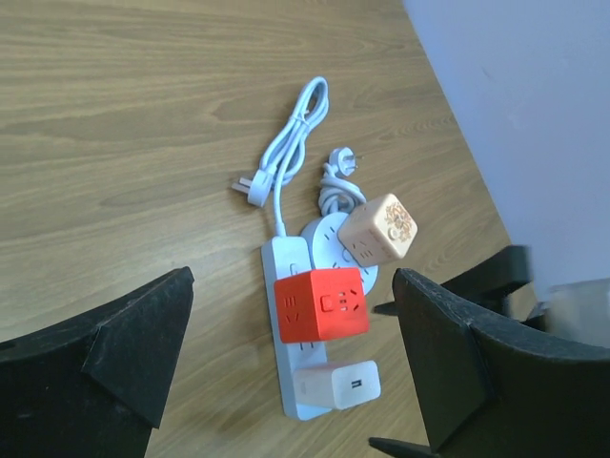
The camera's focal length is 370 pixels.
- Is point (178, 322) further away from the camera than point (184, 45)? Answer yes or no.
= no
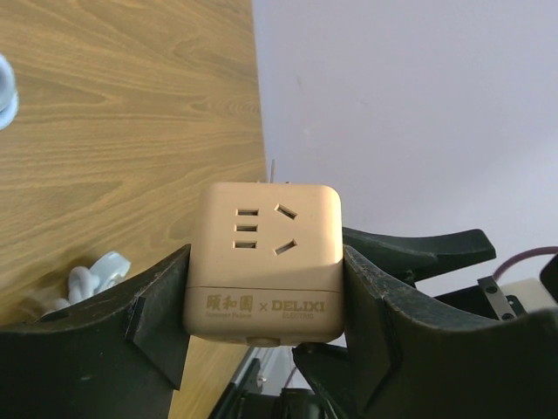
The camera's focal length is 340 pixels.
- Is point (40, 18) further away from the camera than point (370, 61)? Answer yes or no.
= no
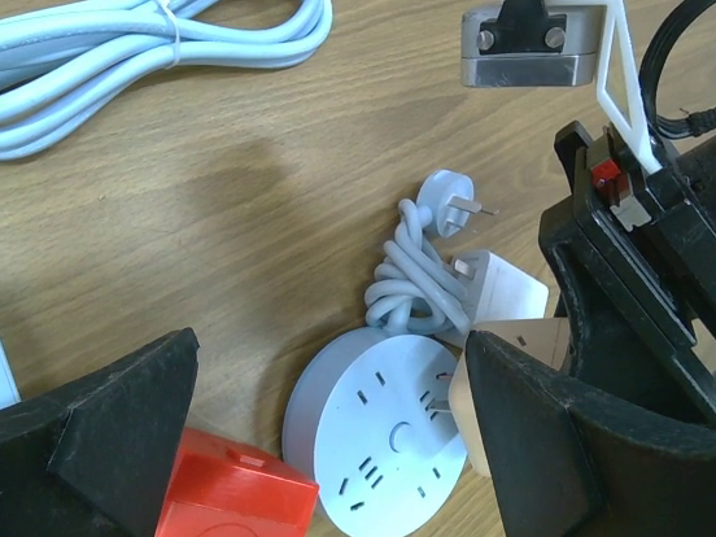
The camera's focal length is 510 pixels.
- Is point (213, 322) further away from the camera than point (607, 258)? Answer yes or no.
= yes
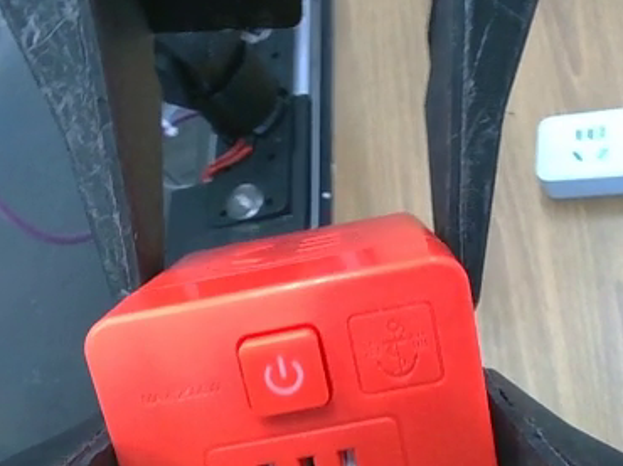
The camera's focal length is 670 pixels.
- Is point (443, 179) further away from the camera than point (314, 179)? Answer yes or no.
= no
